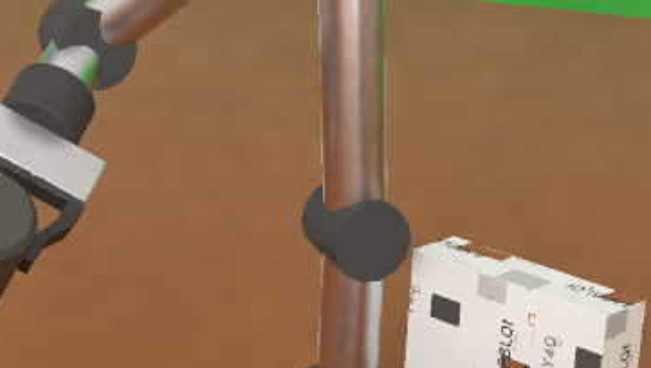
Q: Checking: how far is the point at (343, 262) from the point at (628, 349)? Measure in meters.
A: Around 0.25 m.
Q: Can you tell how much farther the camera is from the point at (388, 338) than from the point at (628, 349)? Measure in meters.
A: Around 0.29 m.
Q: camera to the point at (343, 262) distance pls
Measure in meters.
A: Around 1.40 m.
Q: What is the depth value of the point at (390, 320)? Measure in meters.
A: Around 1.72 m.
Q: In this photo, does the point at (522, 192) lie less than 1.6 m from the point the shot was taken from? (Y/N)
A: N.
